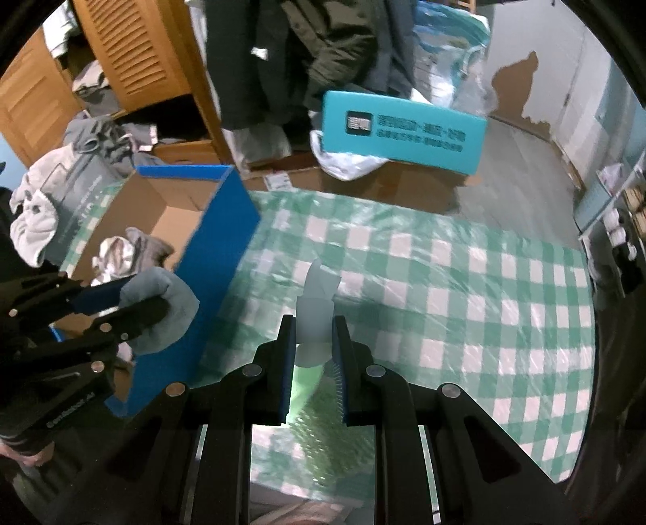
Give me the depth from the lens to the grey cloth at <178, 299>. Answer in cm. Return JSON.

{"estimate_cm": 14.6}

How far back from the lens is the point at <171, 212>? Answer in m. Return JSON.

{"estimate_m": 0.407}

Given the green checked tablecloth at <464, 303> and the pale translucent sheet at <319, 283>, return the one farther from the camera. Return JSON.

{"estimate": "green checked tablecloth"}

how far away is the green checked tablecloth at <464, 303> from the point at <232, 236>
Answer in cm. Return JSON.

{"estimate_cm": 31.6}

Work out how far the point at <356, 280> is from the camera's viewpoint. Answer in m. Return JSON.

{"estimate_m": 0.314}

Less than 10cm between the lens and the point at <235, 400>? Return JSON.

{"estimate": true}

